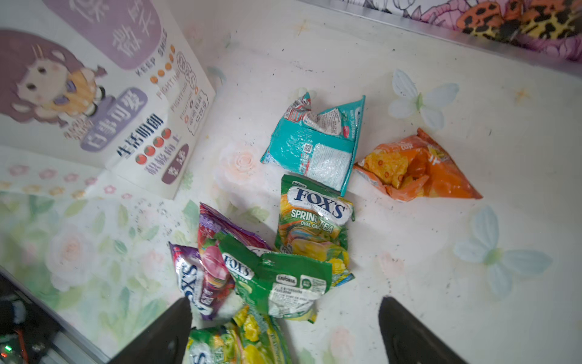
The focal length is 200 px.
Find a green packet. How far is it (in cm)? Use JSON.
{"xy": [279, 282], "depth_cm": 21.2}
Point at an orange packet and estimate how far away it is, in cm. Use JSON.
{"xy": [409, 167], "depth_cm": 25.3}
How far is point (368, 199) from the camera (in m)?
0.325
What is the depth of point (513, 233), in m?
0.288
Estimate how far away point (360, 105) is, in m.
0.293
